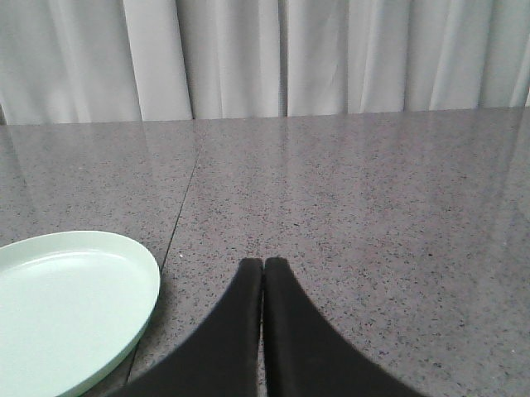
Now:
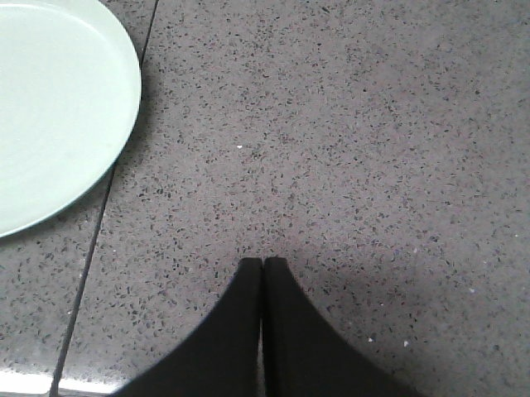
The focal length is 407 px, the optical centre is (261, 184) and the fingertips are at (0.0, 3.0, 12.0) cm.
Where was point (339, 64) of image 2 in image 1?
[314, 253]
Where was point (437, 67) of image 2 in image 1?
[392, 244]
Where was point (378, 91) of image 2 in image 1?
[350, 265]
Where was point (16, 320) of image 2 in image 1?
out of view
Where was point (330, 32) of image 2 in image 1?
[303, 236]
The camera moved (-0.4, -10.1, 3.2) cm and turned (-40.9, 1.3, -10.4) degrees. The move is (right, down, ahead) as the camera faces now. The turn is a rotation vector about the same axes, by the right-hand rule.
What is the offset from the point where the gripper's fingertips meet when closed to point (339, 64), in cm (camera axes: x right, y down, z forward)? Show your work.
Same point in image 1: (314, 253)
Lens distortion: small
With the camera's turn undone = (314, 253) rotated by (40.9, -1.3, 10.4) degrees = (326, -51)
Disparity in y = -51 - 64 = -115 px
Pixels from centre = -51 - 184 = -235 px
Depth = (focal length * move down - pixels from centre * move ahead) / disparity = (407 * (-10.1) - (-235) * 3.2) / (-115) = (-4110.7 - (-752)) / (-115) = -3358.7 / (-115) = 29.2 cm
Right of the camera = (x - centre x) * depth / focal length = (339 - 261) * 29.2 / 407 = 5.6 cm
Down from the camera = (y - centre y) * depth / focal length = (64 - 184) * 29.2 / 407 = -8.6 cm
Offset = (right, down, depth) - fingertips = (5.6, -8.6, 29.2) - (0.0, 3.0, 12.0) = (5.6, -11.6, 17.2) cm
Between the fingers? no
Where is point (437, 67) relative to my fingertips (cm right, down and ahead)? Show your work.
Same point in image 1: (392, 244)
Lens distortion: small
With the camera's turn undone = (392, 244) rotated by (40.9, -1.3, 10.4) degrees = (415, -44)
Disparity in y = -44 - 67 = -111 px
Pixels from centre = -44 - 184 = -228 px
Depth = (focal length * move down - pixels from centre * move ahead) / disparity = (407 * (-10.1) - (-228) * 3.2) / (-111) = (-4110.7 - (-729.6)) / (-111) = -3381.1 / (-111) = 30.5 cm
Right of the camera = (x - centre x) * depth / focal length = (437 - 261) * 30.5 / 407 = 13.2 cm
Down from the camera = (y - centre y) * depth / focal length = (67 - 184) * 30.5 / 407 = -8.8 cm
Offset = (right, down, depth) - fingertips = (13.2, -8.8, 30.5) - (0.0, 3.0, 12.0) = (13.2, -11.8, 18.5) cm
Between the fingers? no
